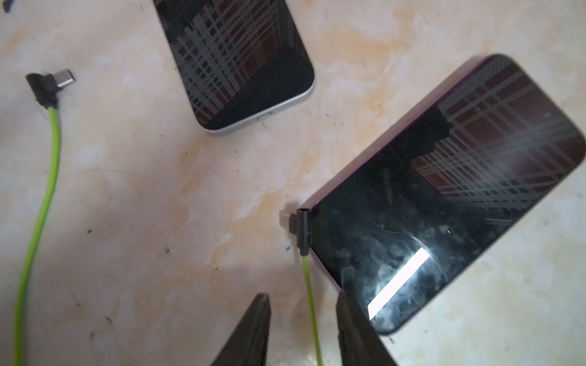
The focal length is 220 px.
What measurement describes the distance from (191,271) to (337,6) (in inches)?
6.57

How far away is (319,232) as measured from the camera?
4.44 inches

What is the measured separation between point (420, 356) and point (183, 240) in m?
0.137

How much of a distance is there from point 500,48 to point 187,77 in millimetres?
184

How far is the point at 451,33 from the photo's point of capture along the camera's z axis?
12.7 centimetres

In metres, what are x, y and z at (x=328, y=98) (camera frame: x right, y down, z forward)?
(0.021, -0.046, 0.127)

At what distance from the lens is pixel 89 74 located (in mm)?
135

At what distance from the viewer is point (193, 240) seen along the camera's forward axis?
122 mm

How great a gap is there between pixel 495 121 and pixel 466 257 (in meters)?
0.070

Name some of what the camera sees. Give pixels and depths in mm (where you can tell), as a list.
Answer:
- black plug (303, 229): 109 mm
- green cable (313, 320)

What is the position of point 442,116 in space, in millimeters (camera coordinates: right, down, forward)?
(82, -34, 116)

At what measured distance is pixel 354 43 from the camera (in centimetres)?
12.9

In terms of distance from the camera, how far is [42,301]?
12.3cm

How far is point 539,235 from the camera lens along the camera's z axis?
0.371 feet

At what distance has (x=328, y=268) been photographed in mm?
111
